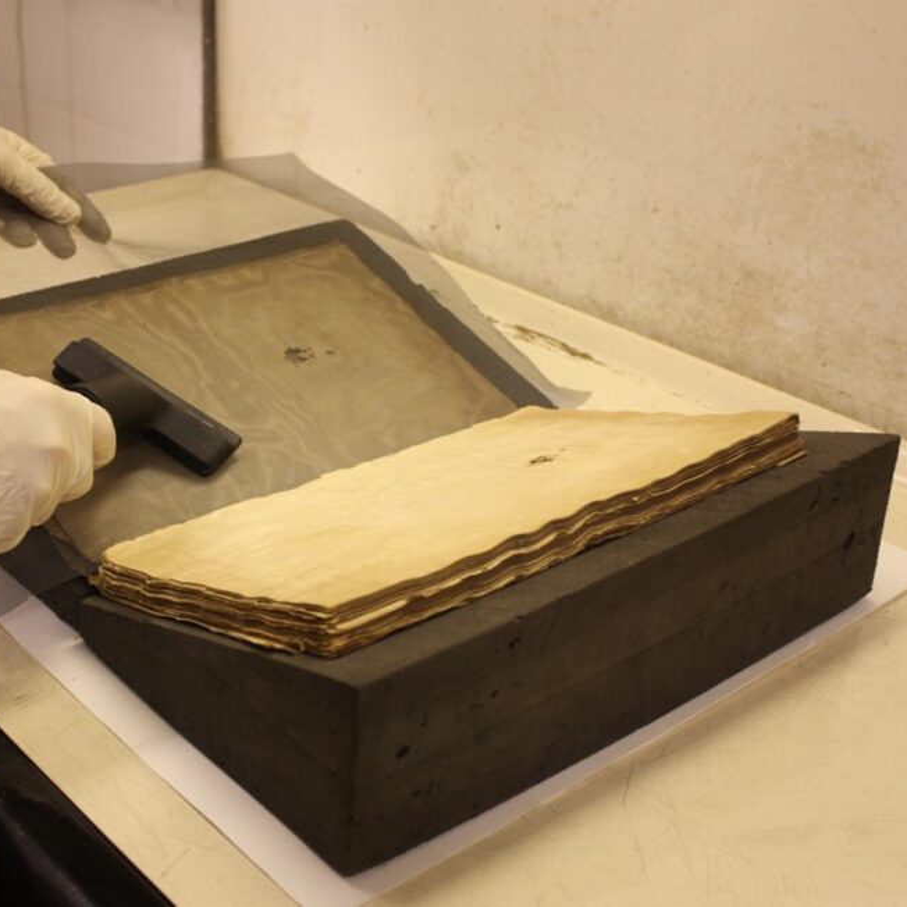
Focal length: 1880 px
Question: Would you say the black vacuum nozzle sits under 60 cm away from the camera? Write 1 for yes and 0 for no.
Answer: 0

Question: Would you say the foam support block at pixel [516, 661] sits under 39 cm away from the camera? Write 1 for yes and 0 for no.
Answer: 0

Question: Would you say the point at [884, 288] sits under 300 cm away from the camera? Write 1 for yes and 0 for no.
Answer: 1

Question: Would you say the open manuscript book sits under 200 cm away from the camera? Write 1 for yes and 0 for no.
Answer: 1

